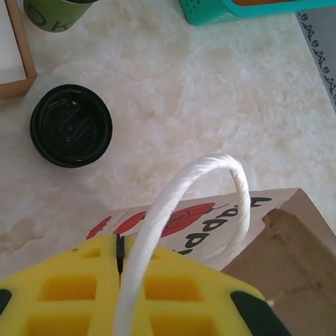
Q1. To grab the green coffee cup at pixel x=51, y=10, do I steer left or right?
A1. left

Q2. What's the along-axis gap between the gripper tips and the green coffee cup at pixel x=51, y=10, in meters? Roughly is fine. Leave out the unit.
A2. 0.31

